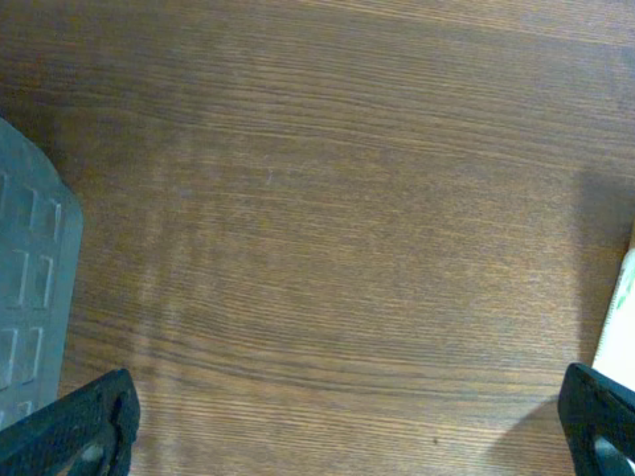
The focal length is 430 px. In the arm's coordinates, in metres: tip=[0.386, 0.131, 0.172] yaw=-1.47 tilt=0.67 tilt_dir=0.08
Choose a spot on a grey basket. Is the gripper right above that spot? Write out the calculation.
Grey basket: pixel (4, 218)
Spot straight below the gripper: (344, 351)
Gap right in the image ≈ -0.162 m
Gap up in the image ≈ 0.062 m
Image right, in the arm's axes = (cos(yaw), sin(yaw)) = (cos(-1.47), sin(-1.47)) = (0.101, -0.995)
Image up, in the arm's axes = (-sin(yaw), cos(yaw)) = (0.995, 0.101)
Move = gap right × image right + gap up × image up = -0.162 × (0.101, -0.995) + 0.062 × (0.995, 0.101) = (0.045, 0.167) m
Target = tip + move = (0.386, 0.131) + (0.045, 0.167) = (0.431, 0.298) m
Length of the move = √(0.045² + 0.167²) = 0.173 m
Lined up (within 0.02 m)? 0.173 ≥ 0.02, so no
